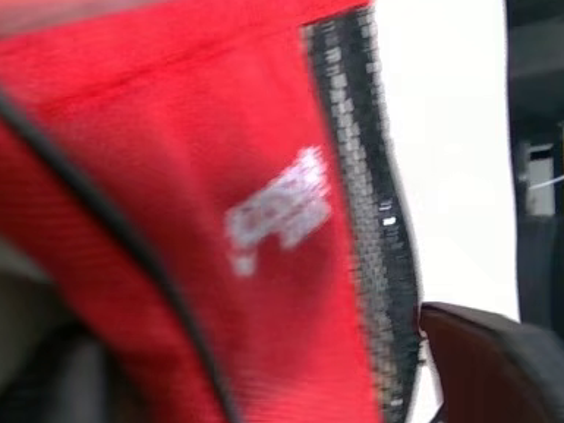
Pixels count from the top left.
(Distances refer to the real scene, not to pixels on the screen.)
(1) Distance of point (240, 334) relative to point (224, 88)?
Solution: About 45 millimetres
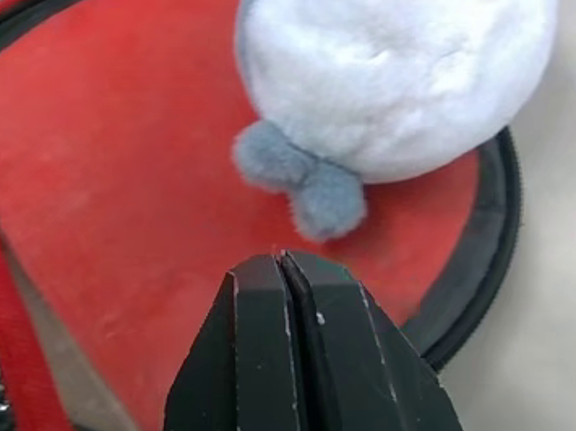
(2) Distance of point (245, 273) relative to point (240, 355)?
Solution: About 18 millimetres
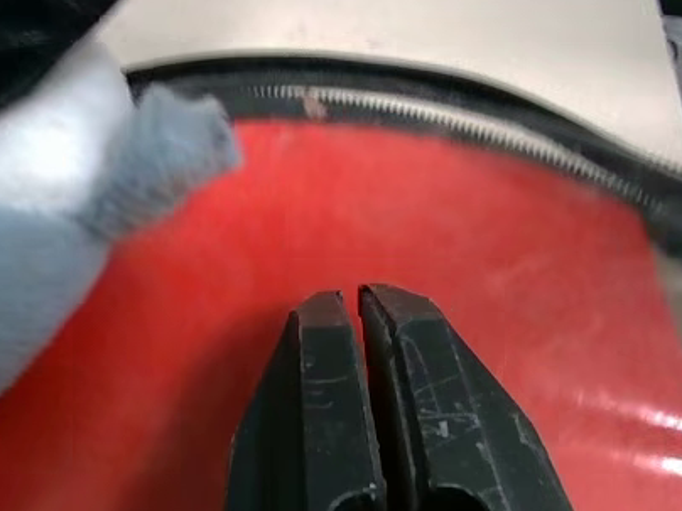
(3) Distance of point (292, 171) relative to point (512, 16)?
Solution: About 108 millimetres
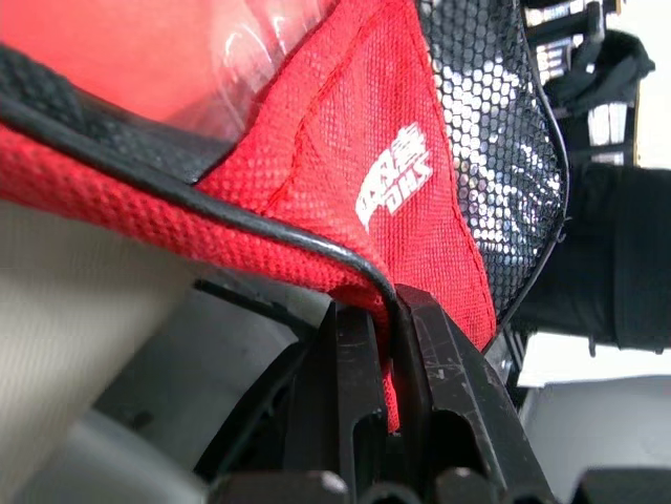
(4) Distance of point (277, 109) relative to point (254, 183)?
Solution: About 17 millimetres
